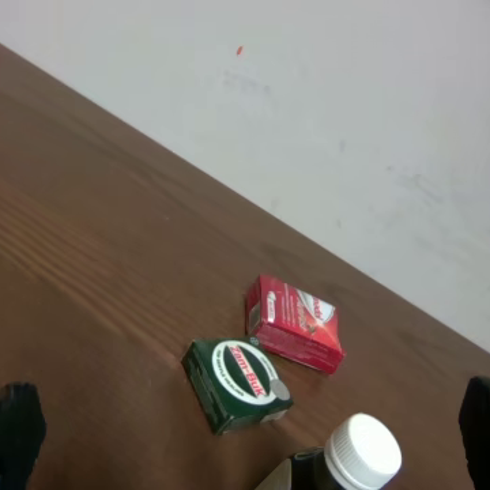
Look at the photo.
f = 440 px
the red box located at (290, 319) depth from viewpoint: 38.4 centimetres
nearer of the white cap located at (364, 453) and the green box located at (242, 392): the white cap
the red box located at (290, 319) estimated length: 9.6 centimetres
